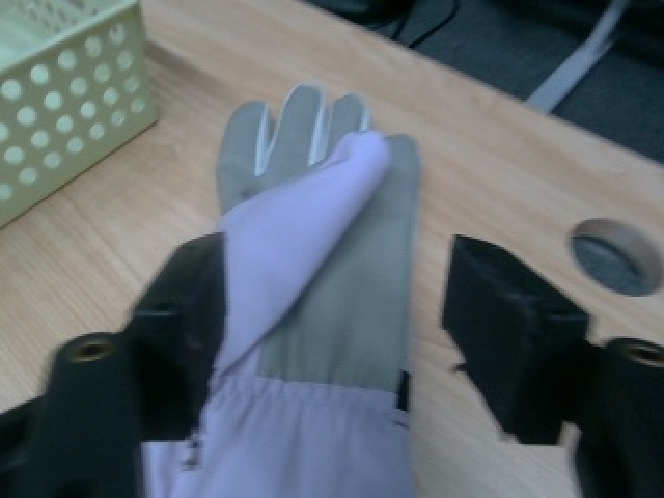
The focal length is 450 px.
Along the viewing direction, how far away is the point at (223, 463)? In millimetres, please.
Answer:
roughly 153 mm
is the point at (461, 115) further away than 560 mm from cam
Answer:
no
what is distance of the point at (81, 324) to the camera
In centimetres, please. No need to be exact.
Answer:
roughly 21 cm
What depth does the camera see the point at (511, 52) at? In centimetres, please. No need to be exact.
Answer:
roughly 143 cm
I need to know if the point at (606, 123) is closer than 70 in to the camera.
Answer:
yes
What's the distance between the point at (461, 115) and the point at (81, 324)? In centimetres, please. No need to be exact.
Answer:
roughly 26 cm
